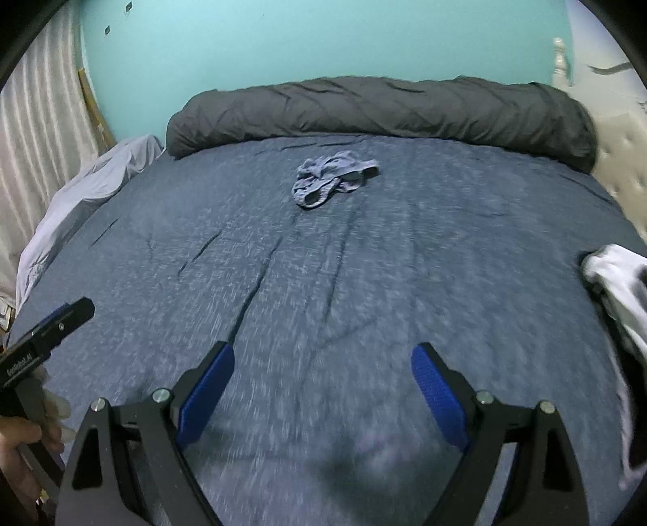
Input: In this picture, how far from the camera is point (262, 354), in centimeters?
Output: It's 28.3 cm away.
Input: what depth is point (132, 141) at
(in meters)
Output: It's roughly 1.031 m from the lens.
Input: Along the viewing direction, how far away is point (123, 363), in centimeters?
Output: The depth is 28.7 cm.
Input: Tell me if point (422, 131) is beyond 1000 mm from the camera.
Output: No.
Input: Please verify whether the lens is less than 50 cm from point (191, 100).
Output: No.
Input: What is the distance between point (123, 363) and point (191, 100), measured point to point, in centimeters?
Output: roughly 115.1 cm
